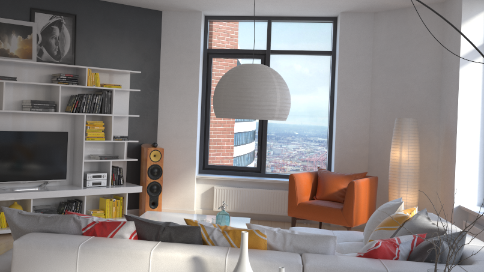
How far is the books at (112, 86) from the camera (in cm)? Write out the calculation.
Edges: (100, 85), (121, 86)
Physical size ≈ 28.3 cm
Size in pixels = sqrt((121 - 100)^2 + (86 - 85)^2) = 21 px
Focal length ≈ 530 px
Distance = focal length * physical size / size in pixels = 530 * 28.3 / 21 = 714.2 cm
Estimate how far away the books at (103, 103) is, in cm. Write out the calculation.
Edges: (103, 90), (103, 113)
Physical size ≈ 31.7 cm
Size in pixels = 113 - 90 = 23 px
Distance = focal length * physical size / size in pixels = 530 * 31.7 / 23 = 730.5 cm
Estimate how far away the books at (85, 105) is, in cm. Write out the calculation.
Edges: (86, 93), (84, 113)
Physical size ≈ 26.0 cm
Size in pixels = sqrt((86 - 84)^2 + (113 - 93)^2) = 20 px
Distance = focal length * physical size / size in pixels = 530 * 26.0 / 20 = 689.0 cm
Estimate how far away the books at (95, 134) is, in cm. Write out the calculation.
Edges: (86, 134), (104, 134)
Physical size ≈ 24.4 cm
Size in pixels = 104 - 86 = 18 px
Distance = focal length * physical size / size in pixels = 530 * 24.4 / 18 = 718.4 cm
